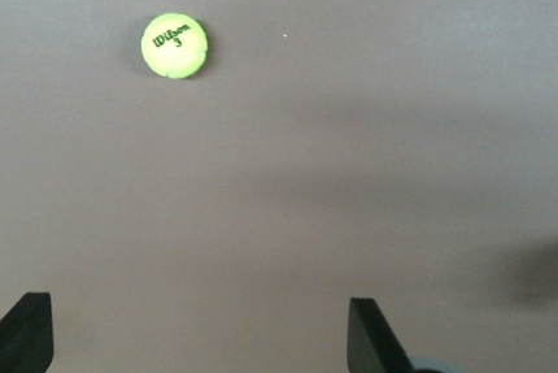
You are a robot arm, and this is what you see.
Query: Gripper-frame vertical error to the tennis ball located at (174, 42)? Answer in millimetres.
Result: Up 125 mm.
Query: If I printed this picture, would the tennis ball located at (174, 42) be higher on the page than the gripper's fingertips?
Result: Yes.
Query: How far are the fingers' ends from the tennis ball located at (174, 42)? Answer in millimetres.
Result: 378 mm.
